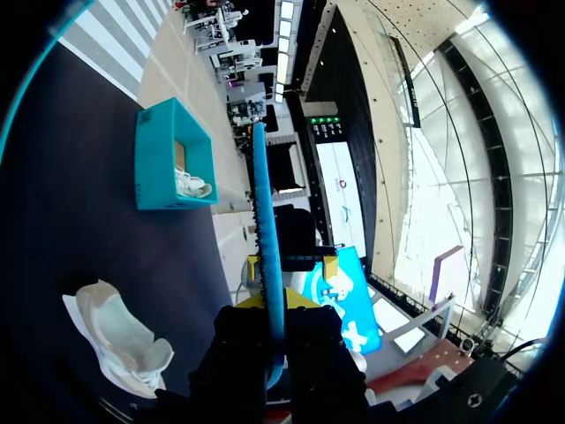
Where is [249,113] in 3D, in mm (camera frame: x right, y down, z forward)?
(-1280, -4251, 6800)

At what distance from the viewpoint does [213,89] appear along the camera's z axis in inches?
168.36

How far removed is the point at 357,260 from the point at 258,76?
305.28 inches

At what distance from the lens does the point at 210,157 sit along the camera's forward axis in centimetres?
73.9

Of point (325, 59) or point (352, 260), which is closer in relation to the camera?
point (352, 260)

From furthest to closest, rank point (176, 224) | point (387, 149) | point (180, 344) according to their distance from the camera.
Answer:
point (387, 149), point (176, 224), point (180, 344)

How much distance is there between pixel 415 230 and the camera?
4.49 m

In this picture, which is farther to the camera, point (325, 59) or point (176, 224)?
point (325, 59)

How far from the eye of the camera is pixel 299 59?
219.14 inches

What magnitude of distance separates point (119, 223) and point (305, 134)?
8.09 metres

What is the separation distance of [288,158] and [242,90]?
3.52 meters

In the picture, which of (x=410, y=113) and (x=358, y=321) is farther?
(x=410, y=113)

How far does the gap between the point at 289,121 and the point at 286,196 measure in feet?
11.21

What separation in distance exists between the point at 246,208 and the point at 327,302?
6.25 m

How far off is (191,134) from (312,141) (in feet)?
24.50

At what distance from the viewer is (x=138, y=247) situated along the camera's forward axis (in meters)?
0.37

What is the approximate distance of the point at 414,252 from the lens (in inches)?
175.29

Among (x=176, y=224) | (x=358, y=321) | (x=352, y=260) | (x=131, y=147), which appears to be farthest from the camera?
(x=352, y=260)

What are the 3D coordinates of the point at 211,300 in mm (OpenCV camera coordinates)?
(-320, 390, 764)

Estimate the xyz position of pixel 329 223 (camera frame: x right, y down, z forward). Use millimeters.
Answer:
(1976, 290, 7325)

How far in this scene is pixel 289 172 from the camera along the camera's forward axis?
25.348 feet

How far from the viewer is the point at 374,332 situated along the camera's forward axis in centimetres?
126.1

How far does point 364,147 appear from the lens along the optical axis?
622.8 cm
